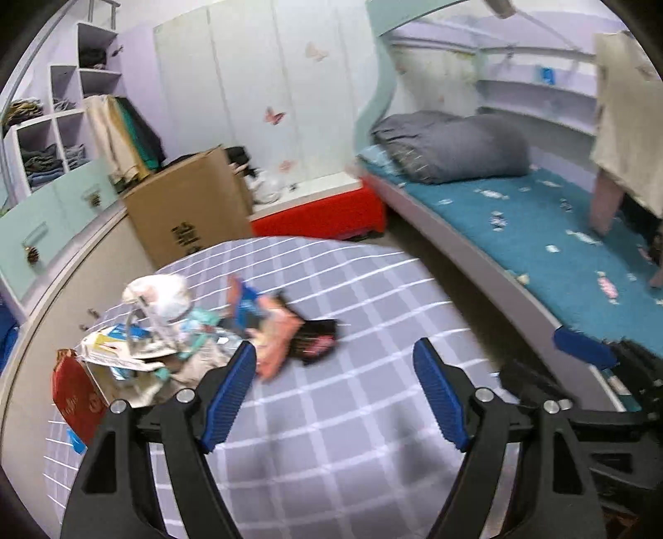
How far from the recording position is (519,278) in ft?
1.934

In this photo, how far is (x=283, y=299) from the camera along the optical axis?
0.229 meters

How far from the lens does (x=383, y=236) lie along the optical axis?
5.367 feet

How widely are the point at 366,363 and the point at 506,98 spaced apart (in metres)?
2.150

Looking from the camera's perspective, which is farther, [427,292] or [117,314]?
[117,314]

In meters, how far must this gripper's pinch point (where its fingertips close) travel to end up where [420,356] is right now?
0.046

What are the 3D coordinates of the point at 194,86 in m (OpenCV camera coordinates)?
(-0.846, -1.153, 1.044)

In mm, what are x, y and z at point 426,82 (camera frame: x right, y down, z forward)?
(665, -1400, 1347)

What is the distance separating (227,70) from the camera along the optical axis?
1.054 m

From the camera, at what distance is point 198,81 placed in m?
1.031

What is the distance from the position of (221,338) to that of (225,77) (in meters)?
1.618

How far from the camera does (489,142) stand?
1032 millimetres

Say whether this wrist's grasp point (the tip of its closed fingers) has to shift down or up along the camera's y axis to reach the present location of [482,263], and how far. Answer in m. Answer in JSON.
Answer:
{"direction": "up", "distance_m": 0.082}

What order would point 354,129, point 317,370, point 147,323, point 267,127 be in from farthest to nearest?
point 354,129, point 267,127, point 147,323, point 317,370

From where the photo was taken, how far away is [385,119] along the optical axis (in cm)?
140.0

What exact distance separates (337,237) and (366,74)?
1.137 m

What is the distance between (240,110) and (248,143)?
236mm

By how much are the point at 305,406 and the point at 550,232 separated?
1022 millimetres

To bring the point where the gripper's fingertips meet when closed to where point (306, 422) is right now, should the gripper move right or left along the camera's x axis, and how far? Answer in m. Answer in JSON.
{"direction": "left", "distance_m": 0.020}

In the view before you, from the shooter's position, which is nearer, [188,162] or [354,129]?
[188,162]

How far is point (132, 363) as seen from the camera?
0.474ft

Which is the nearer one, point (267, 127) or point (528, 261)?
point (528, 261)

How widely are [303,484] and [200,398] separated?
110mm

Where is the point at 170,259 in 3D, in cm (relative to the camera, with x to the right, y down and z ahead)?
(-72.3, -7.7, 96.6)

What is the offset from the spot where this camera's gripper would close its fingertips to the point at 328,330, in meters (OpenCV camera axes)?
(-0.004, 0.008, 0.070)

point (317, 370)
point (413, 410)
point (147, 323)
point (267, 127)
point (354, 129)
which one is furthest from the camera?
point (354, 129)

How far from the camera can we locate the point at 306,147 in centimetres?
150.3
